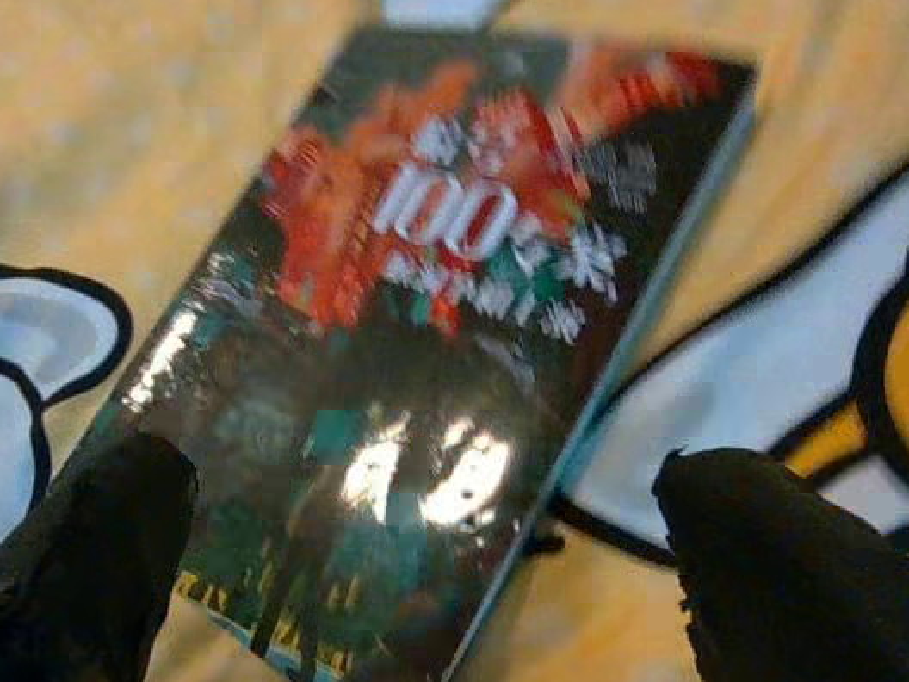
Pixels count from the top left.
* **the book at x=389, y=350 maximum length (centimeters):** 19
